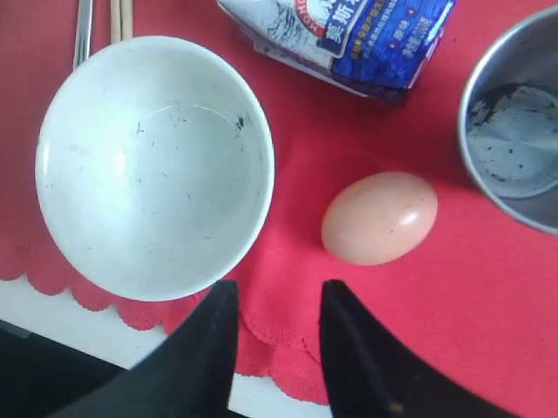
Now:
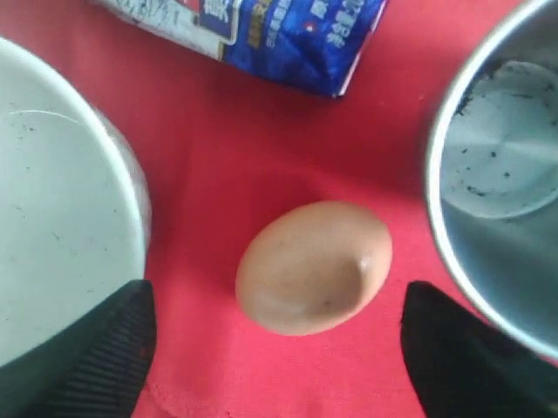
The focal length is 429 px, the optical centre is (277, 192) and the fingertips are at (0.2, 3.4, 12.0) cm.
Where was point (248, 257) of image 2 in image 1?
[332, 208]
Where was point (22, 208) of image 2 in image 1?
[167, 175]
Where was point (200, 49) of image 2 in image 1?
[316, 62]
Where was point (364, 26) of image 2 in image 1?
[425, 46]
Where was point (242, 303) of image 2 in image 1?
[325, 241]
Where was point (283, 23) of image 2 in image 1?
[376, 42]
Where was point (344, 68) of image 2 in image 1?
[411, 72]
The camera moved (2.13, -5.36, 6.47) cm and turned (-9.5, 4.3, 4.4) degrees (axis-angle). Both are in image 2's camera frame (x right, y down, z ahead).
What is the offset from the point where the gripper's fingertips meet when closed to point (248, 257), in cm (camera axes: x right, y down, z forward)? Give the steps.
Match in image 1: (332, 208)
Lens distortion: small
With the camera's turn undone = (332, 208) rotated by (9.5, -4.3, -4.4) degrees = (298, 134)
Disparity in y = 134 - 257 = -123 px
Pixels from centre = 134 - 192 = -58 px
Depth = (focal length × move down - pixels from centre × move ahead) / disparity = (429 × (-5.36) - (-58) × 6.47) / (-123) = (-2299.44 - (-375.26)) / (-123) = -1924.18 / (-123) = 15.6 cm
Right of the camera = (x - centre x) × depth / focal length = (248 - 277) × 15.6 / 429 = -1.1 cm
Down from the camera = (y - centre y) × depth / focal length = (257 - 192) × 15.6 / 429 = 2.4 cm
From the fingertips = (right, down, depth) - fingertips = (-1.1, 2.4, 15.6) - (0.2, 3.4, 12.0) = (-1.3, -1.0, 3.6) cm
Between the fingers? no
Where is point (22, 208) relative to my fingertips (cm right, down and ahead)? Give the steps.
Match in image 1: (167, 175)
Lens distortion: small
With the camera's turn undone = (167, 175) rotated by (9.5, -4.3, -4.4) degrees = (126, 112)
Disparity in x = 126 - 22 = 104 px
Pixels from centre = 126 - 277 = -151 px
Depth = (focal length × move right - pixels from centre × move ahead) / disparity = (429 × 2.13 - (-151) × 6.47) / 104 = (913.77 - (-976.97)) / 104 = 1890.74 / 104 = 18.2 cm
Right of the camera = (x - centre x) × depth / focal length = (22 - 277) × 18.2 / 429 = -10.8 cm
Down from the camera = (y - centre y) × depth / focal length = (208 - 192) × 18.2 / 429 = 0.7 cm
From the fingertips = (right, down, depth) - fingertips = (-10.8, 0.7, 18.2) - (0.2, 3.4, 12.0) = (-11.0, -2.7, 6.2) cm
Between the fingers? no
